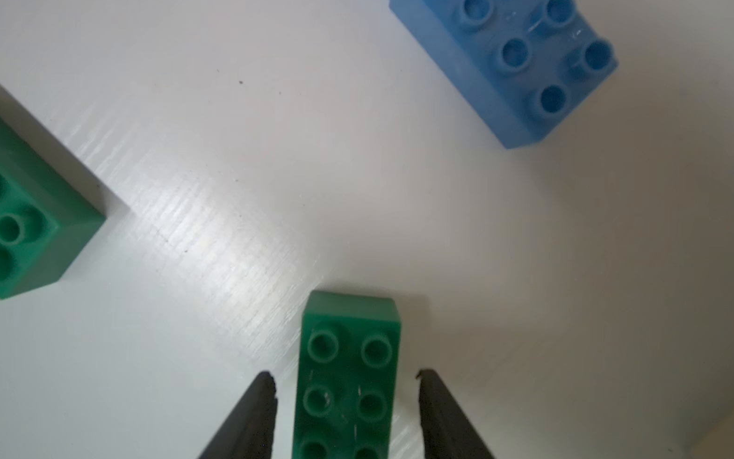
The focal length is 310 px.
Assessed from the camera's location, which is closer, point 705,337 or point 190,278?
point 190,278

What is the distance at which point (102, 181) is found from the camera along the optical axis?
106 millimetres

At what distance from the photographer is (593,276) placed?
132mm

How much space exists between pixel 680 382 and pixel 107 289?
228mm

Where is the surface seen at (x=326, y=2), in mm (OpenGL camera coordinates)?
(-15, 75, -107)

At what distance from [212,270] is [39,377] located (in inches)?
3.04

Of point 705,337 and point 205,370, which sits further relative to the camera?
point 705,337

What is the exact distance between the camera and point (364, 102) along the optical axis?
113mm

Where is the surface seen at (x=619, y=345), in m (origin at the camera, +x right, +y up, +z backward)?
(0.099, -0.042, -0.136)

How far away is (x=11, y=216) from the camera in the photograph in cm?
8.8

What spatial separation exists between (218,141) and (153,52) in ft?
0.12

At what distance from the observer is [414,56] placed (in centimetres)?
11.3

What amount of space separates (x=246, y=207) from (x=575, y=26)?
0.12 m

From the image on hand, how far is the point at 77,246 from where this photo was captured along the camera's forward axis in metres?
0.10

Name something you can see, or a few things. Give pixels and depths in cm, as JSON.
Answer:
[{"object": "green brick", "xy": [345, 404], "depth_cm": 9.8}]

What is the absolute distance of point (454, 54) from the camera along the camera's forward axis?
0.10 metres

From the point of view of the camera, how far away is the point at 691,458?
0.472 feet
